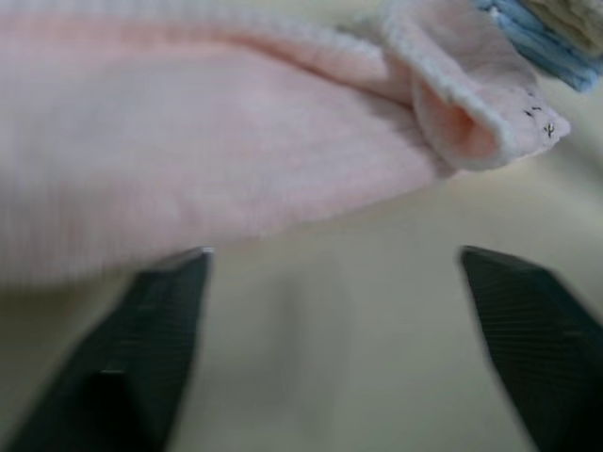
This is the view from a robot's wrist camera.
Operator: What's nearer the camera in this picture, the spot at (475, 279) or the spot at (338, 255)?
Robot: the spot at (475, 279)
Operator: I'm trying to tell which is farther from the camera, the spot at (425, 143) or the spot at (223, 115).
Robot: the spot at (425, 143)
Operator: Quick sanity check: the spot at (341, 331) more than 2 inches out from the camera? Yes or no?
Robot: yes
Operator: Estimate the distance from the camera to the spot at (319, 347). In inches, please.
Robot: 4.9 inches
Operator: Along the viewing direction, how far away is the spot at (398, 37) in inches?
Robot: 7.4 inches
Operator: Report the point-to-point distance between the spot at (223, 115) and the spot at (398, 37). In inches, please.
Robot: 4.0 inches
